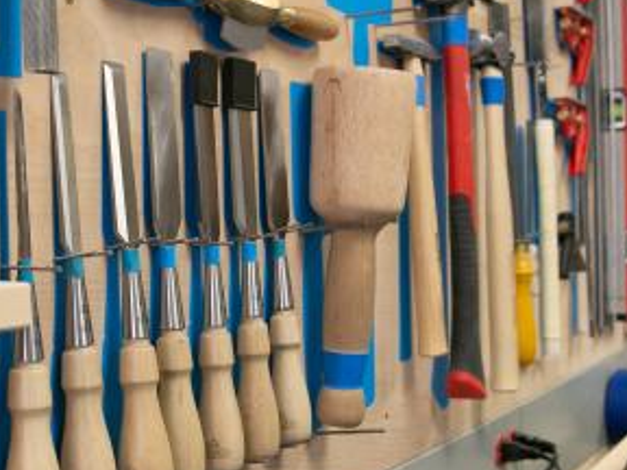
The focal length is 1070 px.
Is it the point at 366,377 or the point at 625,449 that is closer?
the point at 366,377

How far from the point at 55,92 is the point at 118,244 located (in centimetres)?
13

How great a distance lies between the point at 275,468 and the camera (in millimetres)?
1064

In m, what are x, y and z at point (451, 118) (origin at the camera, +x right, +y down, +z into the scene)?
(0.17, -0.14, 1.34)

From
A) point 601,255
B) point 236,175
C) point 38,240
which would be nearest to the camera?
point 38,240

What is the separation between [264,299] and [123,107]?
0.25 metres

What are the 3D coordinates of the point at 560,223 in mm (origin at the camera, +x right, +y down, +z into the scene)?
(414, -22, 1848)

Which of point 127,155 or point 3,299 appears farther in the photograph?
point 127,155

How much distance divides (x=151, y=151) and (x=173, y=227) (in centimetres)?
7

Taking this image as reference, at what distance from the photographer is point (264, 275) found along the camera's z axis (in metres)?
1.02

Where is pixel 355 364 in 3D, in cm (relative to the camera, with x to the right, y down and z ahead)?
(4, 12, 105)

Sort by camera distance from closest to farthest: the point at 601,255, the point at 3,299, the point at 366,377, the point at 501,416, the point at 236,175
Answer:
1. the point at 3,299
2. the point at 236,175
3. the point at 366,377
4. the point at 501,416
5. the point at 601,255

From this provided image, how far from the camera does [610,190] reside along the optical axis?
216 centimetres

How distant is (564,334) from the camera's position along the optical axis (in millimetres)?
1921

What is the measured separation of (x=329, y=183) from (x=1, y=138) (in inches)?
14.8

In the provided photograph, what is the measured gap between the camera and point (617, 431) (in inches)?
85.9

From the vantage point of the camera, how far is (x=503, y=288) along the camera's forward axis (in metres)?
1.49

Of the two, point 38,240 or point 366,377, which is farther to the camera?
point 366,377

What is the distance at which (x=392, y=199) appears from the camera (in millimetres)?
1051

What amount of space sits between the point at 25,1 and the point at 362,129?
0.41m

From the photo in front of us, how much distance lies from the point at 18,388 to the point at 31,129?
186 millimetres

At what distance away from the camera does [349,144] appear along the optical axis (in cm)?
103

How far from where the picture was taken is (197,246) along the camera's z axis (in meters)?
0.93
